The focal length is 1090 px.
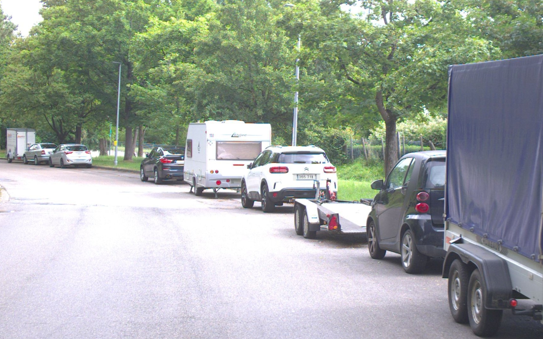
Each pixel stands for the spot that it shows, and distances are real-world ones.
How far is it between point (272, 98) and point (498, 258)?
3625 cm

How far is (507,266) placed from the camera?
893 cm

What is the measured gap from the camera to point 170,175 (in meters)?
45.5

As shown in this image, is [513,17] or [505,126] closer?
[505,126]

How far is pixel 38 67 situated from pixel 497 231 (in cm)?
6849

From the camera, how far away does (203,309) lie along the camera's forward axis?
421 inches

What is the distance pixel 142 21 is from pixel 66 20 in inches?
258

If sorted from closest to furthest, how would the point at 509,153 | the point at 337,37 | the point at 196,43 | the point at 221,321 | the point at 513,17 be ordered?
the point at 509,153 → the point at 221,321 → the point at 513,17 → the point at 337,37 → the point at 196,43

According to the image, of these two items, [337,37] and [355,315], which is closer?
[355,315]

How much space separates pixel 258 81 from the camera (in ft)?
148

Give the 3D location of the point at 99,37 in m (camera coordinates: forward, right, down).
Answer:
(63.30, -9.99, -7.61)

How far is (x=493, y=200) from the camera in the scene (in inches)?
379

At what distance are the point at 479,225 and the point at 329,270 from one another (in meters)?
4.42

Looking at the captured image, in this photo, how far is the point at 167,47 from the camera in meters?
54.1

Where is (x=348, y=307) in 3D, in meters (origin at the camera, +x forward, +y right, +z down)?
(10.97, 0.78, 1.38)

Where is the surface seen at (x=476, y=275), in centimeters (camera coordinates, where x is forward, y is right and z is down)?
(963, 181, 93)

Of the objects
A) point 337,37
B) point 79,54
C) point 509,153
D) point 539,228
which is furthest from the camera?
point 79,54

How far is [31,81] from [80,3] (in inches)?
394

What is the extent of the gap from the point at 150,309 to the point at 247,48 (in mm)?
33552

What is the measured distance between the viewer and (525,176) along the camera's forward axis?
28.5 ft

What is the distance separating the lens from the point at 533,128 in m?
8.51

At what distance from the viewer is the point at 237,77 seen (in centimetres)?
4461

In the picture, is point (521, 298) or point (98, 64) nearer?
point (521, 298)
